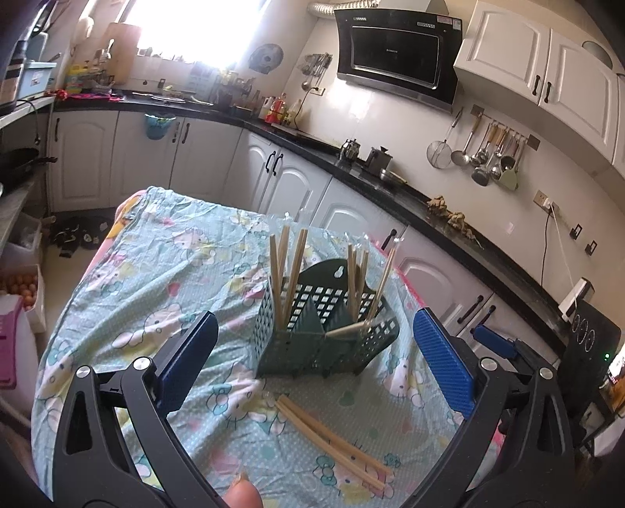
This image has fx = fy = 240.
What distance is the spot at column 216, row 419 from the camera at? Measure in inches. Just the number.
7.9
I'd like the distance from the camera to the spot at column 341, row 340. Measure in inches. Just the number.
10.8
Guess how far the spot at column 221, row 269 is from the lens. Measure in inches. Just the number.
16.9
Depth reading at the spot at column 443, row 405? Measure in inches. Just the number.
13.0
Estimate the true distance between the spot at column 472, row 245 and the spot at column 216, row 419. Measure in inches. Just the number.
41.4
